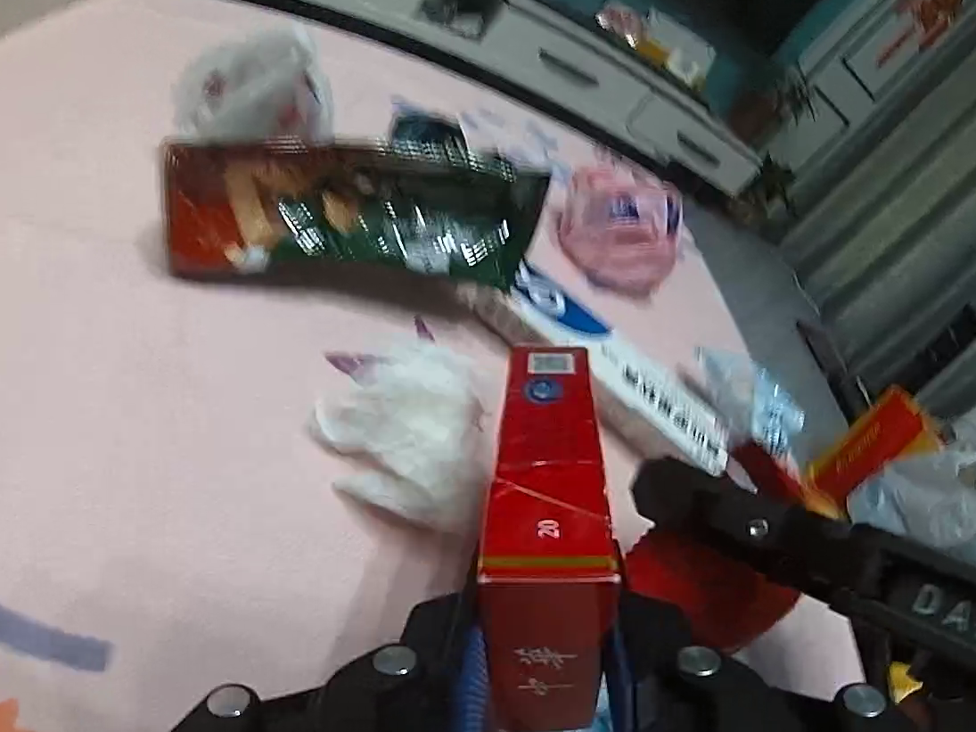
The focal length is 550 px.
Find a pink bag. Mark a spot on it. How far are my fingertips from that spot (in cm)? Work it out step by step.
Where the fingertips would meet: at (541, 568), depth ~ 13.1 cm
Pink bag: at (619, 224), depth ~ 30.4 cm
Ahead = object depth - fingertip depth = 30.4 - 13.1 = 17.3 cm
Right of the fingertips ~ 4.6 cm
Down from the fingertips ~ -15.3 cm
Straight-line distance = sqrt(ahead**2 + right**2 + down**2) = sqrt(17.3**2 + 4.6**2 + (-15.3)**2) = 23.5 cm
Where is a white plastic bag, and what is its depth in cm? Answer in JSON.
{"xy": [263, 86], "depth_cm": 15.0}
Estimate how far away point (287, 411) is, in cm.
16.9
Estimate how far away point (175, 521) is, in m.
0.129
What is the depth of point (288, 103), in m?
0.166
